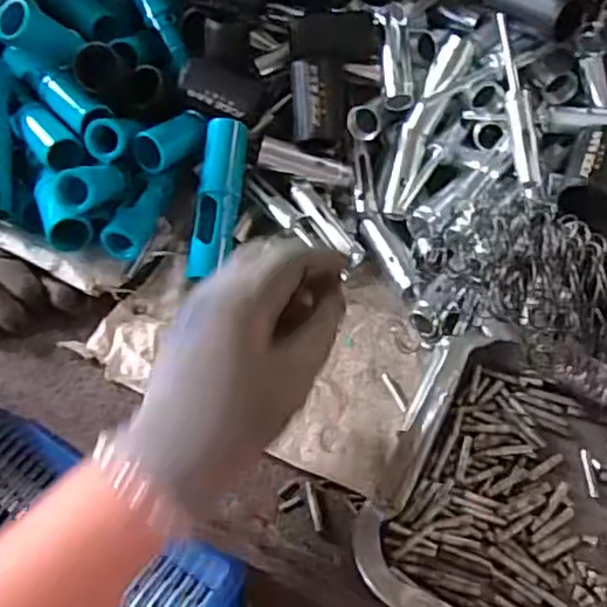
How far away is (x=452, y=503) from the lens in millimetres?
386

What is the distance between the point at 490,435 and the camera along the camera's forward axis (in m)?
0.410

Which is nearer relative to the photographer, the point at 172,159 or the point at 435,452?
the point at 435,452

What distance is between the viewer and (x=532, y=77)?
0.506 m

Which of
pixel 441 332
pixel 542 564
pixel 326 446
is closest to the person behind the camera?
pixel 542 564

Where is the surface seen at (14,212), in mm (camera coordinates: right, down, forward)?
(-212, -67, 510)

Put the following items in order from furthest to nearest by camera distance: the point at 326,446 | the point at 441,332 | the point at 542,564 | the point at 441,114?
the point at 441,114
the point at 441,332
the point at 326,446
the point at 542,564

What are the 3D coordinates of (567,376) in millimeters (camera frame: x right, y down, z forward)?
(152, 42, 410)

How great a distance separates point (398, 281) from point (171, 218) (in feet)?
0.596

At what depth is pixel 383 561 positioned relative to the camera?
1.159 feet

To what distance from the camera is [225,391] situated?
0.324m

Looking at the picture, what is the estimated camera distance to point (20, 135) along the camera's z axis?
522 millimetres

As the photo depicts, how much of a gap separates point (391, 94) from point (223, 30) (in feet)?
0.442

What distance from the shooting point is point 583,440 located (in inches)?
16.47

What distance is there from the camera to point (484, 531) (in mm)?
384

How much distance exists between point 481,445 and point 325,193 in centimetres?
22.4

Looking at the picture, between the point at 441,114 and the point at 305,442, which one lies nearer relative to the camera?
the point at 305,442

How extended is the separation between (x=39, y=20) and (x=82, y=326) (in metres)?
0.235

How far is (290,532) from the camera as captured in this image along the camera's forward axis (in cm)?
39.5

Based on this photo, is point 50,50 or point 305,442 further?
point 50,50

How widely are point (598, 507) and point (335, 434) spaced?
152 millimetres

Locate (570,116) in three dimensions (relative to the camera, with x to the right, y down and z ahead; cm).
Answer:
(18.4, -12.9, 48.6)

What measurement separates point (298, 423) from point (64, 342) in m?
0.168
